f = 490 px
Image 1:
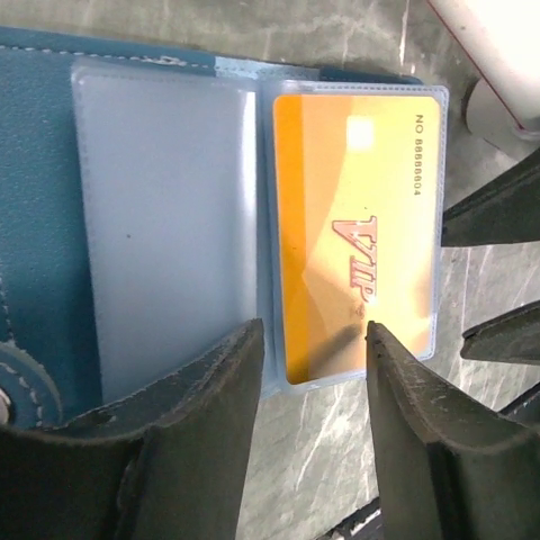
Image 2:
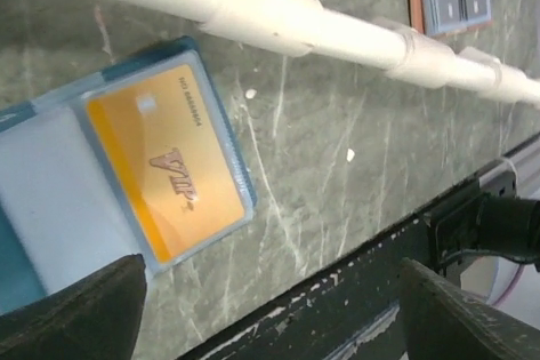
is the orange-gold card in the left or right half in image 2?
left
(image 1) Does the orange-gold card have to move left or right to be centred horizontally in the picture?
left
